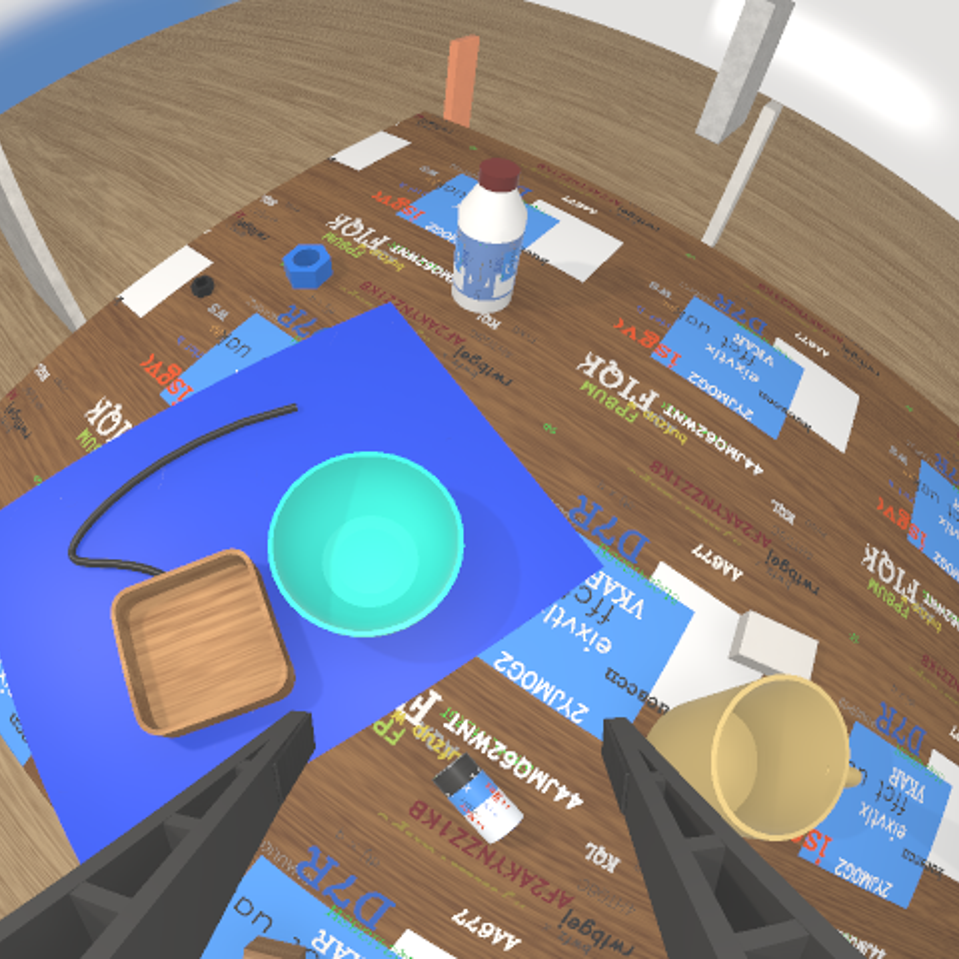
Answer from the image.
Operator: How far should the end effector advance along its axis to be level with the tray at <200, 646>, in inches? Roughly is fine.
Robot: I'd say 7 in.
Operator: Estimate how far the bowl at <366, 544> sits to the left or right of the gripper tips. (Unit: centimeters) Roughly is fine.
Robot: Close to 8 cm to the left.
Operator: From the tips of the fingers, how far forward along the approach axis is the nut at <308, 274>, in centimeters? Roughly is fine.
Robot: Estimated 34 cm.
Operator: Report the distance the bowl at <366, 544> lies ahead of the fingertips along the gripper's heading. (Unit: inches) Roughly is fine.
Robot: That'd be 9 in.
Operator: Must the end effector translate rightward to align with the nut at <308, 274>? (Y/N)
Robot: N
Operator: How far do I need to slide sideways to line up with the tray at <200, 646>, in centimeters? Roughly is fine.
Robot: Roughly 18 cm to the left for the tray at <200, 646>.
